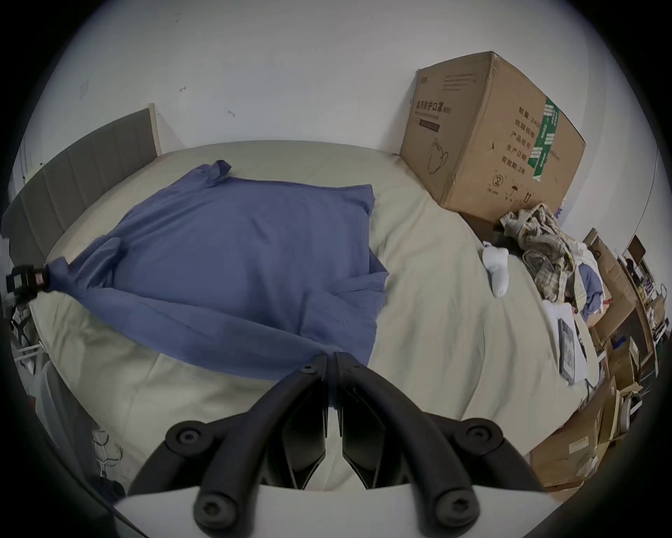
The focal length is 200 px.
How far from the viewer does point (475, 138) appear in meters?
0.35

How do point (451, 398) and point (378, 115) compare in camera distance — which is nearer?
point (451, 398)

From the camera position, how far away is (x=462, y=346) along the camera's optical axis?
0.726 feet

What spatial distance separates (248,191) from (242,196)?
0.082 ft

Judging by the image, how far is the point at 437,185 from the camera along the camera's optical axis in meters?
0.54

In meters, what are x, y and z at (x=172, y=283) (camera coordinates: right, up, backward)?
(-0.229, -0.020, -0.217)

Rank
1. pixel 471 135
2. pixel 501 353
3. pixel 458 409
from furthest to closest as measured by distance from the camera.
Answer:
1. pixel 471 135
2. pixel 501 353
3. pixel 458 409

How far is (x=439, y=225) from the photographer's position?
0.43 metres

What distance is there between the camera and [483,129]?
0.33 meters

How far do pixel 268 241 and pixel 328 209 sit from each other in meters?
0.13

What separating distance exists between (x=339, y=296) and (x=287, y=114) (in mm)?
1019

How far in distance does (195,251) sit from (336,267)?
220mm

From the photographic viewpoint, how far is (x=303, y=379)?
79 mm

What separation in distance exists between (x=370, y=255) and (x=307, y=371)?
239 millimetres

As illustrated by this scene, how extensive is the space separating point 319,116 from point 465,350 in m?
1.08

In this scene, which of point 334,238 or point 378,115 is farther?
point 378,115

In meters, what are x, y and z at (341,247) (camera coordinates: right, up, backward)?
(0.008, 0.033, -0.296)

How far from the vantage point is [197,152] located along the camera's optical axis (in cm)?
72.9

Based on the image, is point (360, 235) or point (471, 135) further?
point (471, 135)

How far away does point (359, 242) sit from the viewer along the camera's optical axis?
312mm

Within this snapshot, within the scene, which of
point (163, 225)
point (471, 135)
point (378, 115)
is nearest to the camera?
point (163, 225)

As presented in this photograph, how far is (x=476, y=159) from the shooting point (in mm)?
393

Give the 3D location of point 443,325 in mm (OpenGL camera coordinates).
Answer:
(148, -77, -243)
